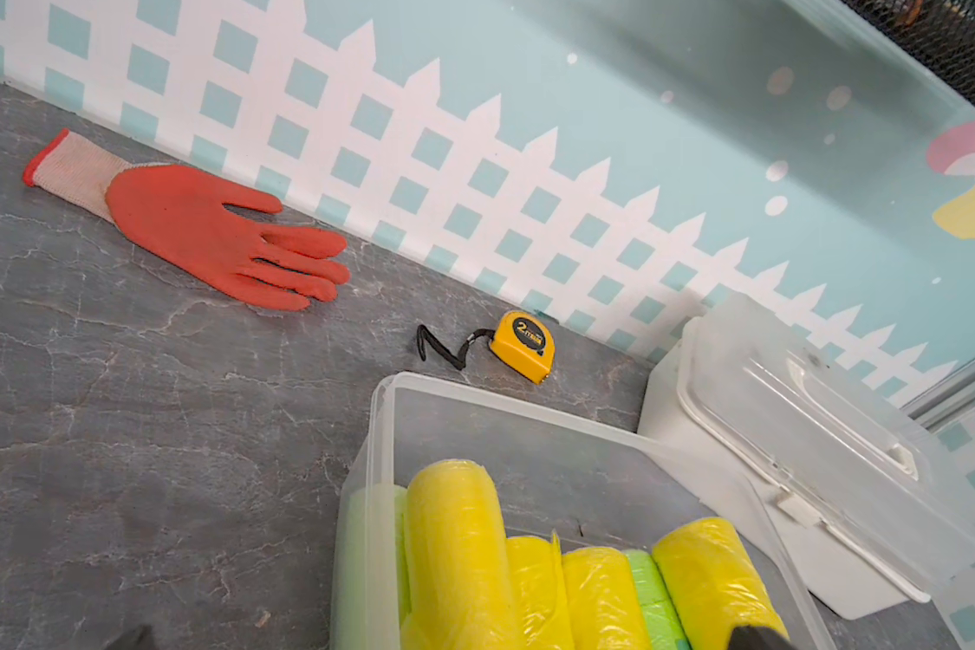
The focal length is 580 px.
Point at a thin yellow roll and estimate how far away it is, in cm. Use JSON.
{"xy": [710, 575], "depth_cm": 34.8}
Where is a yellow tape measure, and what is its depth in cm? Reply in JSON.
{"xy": [519, 341], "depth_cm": 52.1}
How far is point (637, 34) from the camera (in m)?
0.478
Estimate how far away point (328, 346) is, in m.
0.437
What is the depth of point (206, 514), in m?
0.313
